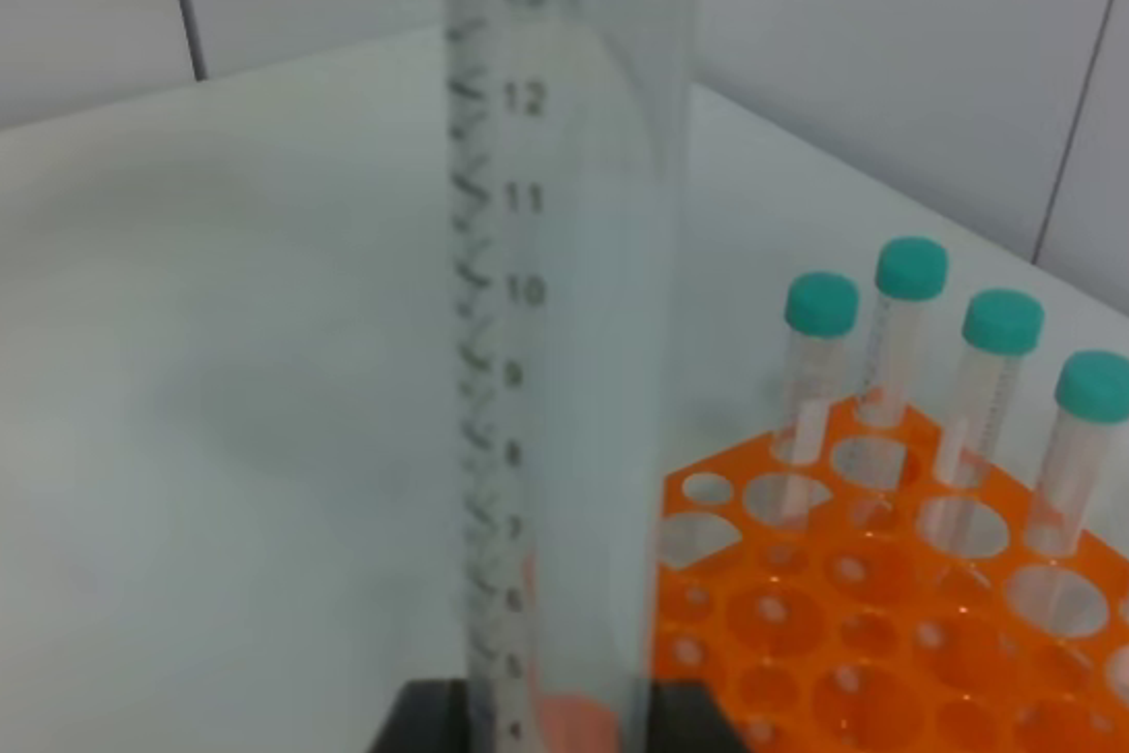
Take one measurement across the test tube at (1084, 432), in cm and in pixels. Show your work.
Real span ≈ 6.8 cm
Opposite edges: (1044, 555), (1111, 353)
Apparent span = √((1111 - 1044)² + (555 - 353)²) = 213 px
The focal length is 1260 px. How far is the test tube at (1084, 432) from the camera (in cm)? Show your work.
Depth = focal length × real span / apparent span = 1260 × 6.8 / 213 = 40.2 cm
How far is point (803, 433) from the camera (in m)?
0.434
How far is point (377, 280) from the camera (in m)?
0.592
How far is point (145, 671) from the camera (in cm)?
41.8
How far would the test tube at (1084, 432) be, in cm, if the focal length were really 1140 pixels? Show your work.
Depth = focal length × real span / apparent span = 1140 × 6.8 / 213 = 36.4 cm
